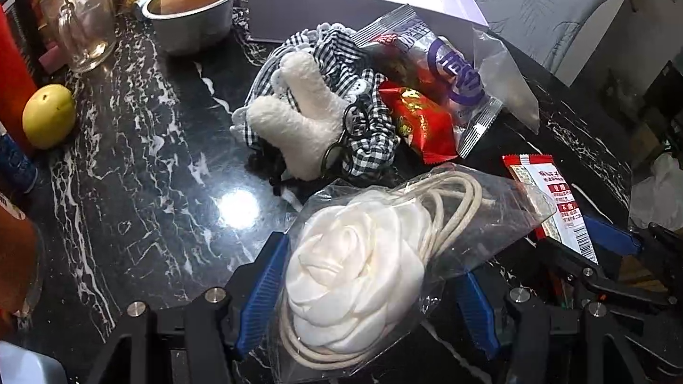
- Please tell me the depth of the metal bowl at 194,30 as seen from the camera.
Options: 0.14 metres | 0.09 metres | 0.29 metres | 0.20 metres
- 0.20 metres
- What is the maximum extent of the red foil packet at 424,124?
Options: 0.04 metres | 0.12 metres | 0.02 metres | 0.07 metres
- 0.07 metres
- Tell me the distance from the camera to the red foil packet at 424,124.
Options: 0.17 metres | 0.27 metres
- 0.17 metres
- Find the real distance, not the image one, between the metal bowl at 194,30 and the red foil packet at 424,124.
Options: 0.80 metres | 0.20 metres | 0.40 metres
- 0.20 metres
